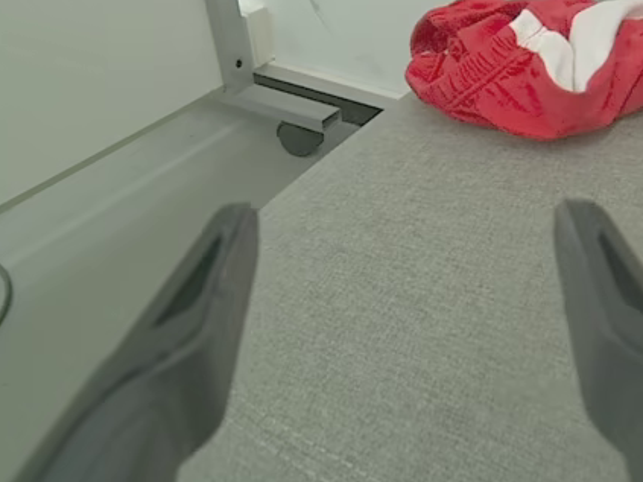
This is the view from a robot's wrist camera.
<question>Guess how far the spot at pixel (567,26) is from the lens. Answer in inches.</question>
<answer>about 14.8 in</answer>
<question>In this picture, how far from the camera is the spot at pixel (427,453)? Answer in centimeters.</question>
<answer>about 25.1 cm</answer>
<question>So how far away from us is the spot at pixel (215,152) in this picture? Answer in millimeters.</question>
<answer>about 1162 mm</answer>
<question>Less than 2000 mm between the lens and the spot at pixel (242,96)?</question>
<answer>yes</answer>
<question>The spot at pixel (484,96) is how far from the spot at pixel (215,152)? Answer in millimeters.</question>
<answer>about 846 mm</answer>
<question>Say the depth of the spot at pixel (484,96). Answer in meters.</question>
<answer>about 0.355 m</answer>
